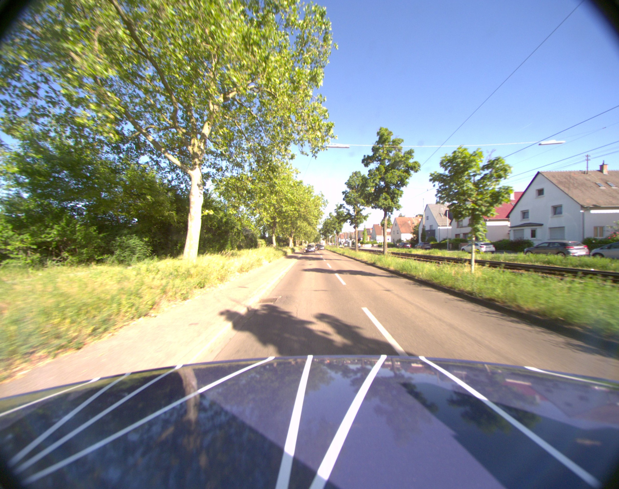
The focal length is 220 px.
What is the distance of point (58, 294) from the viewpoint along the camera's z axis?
3729 mm

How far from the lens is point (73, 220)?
10637 millimetres

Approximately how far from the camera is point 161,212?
37.0ft

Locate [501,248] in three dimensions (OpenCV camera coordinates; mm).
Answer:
(24695, 154, 28146)

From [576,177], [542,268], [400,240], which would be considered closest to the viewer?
[542,268]

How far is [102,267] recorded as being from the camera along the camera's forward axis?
10.9 meters

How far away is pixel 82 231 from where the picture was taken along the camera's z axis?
367 inches

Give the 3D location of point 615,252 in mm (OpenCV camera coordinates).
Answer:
(20618, 398, 14705)

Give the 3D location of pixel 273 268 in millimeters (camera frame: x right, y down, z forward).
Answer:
(-2458, 1417, 14498)

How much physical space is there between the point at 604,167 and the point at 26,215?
2120 inches

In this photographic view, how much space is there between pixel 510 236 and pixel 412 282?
3655 centimetres

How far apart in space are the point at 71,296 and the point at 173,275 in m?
2.73

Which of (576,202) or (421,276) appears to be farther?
(576,202)

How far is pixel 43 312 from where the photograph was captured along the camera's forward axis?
3195 mm

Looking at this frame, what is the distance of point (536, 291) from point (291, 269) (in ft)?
37.0

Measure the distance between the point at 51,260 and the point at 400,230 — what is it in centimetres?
7998

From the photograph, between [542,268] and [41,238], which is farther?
[542,268]

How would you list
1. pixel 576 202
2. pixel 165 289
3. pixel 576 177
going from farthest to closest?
pixel 576 177, pixel 576 202, pixel 165 289

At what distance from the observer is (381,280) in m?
9.90

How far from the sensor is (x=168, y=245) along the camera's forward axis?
15964 mm

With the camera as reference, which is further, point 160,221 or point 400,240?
point 400,240

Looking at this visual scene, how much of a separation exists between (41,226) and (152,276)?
20.3 ft

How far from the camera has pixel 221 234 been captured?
23.9m
